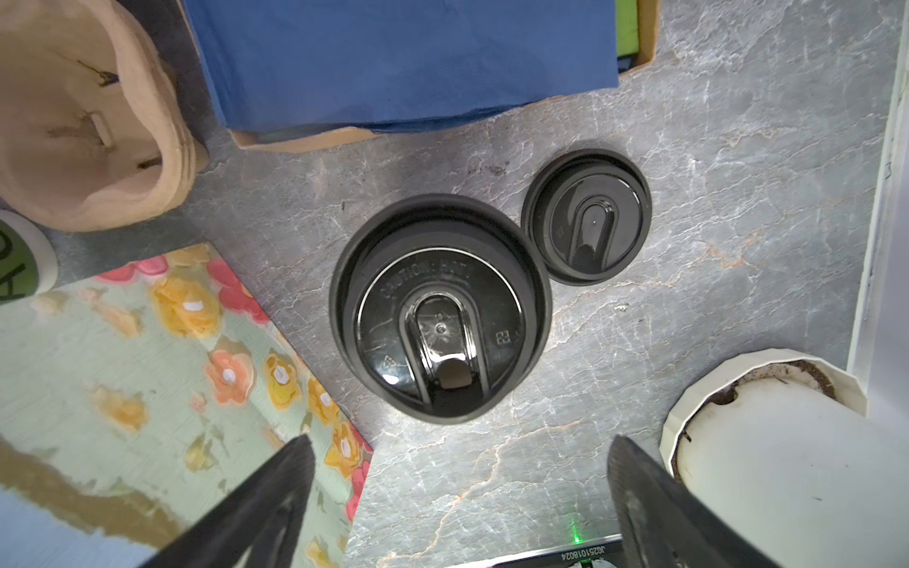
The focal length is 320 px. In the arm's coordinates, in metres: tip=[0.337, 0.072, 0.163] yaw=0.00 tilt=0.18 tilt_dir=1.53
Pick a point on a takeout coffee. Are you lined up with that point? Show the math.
Takeout coffee: at (441, 307)
Going straight down, the gripper lands at: (455, 390)
Error right in the picture ≈ -0.005 m
Error up in the picture ≈ 0.031 m
Picture right, in the arm's axes = (cos(yaw), sin(yaw)) = (cos(0.00), sin(0.00)) = (1.000, 0.000)
Picture up, in the arm's axes = (-sin(yaw), cos(yaw)) = (0.000, 1.000)
Move = error right × picture right + error up × picture up = -0.005 × (1.000, 0.000) + 0.031 × (0.000, 1.000) = (-0.005, 0.031) m
Goal = tip + move = (0.337, 0.072) + (-0.005, 0.031) = (0.332, 0.103) m
Length of the move = √((-0.005)² + 0.031²) = 0.031 m
Lined up (within 0.02 m)? 0.031 ≥ 0.02, so no
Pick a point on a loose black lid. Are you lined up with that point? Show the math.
Loose black lid: at (586, 217)
Going straight down, the gripper lands at: (455, 390)
Error right in the picture ≈ 0.087 m
Error up in the picture ≈ 0.048 m
Picture right, in the arm's axes = (cos(yaw), sin(yaw)) = (cos(0.00), sin(0.00)) = (1.000, 0.000)
Picture up, in the arm's axes = (-sin(yaw), cos(yaw)) = (0.000, 1.000)
Move = error right × picture right + error up × picture up = 0.087 × (1.000, 0.000) + 0.048 × (0.000, 1.000) = (0.087, 0.048) m
Goal = tip + move = (0.337, 0.072) + (0.087, 0.048) = (0.424, 0.120) m
Length of the move = √(0.087² + 0.048²) = 0.099 m
Lined up (within 0.02 m)? 0.099 ≥ 0.02, so no
